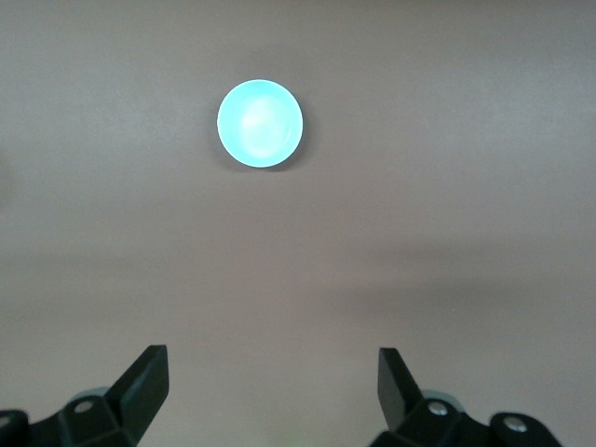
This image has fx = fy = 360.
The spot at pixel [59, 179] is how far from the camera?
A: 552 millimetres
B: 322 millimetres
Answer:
A
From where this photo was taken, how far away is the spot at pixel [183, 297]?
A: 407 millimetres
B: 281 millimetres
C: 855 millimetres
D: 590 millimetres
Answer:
D
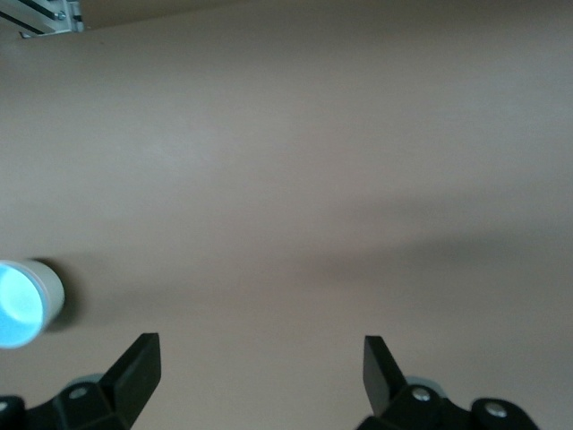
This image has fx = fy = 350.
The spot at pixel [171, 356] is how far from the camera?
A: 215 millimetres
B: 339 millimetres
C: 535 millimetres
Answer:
C
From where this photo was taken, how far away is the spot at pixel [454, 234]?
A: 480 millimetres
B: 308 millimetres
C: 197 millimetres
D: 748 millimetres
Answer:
A
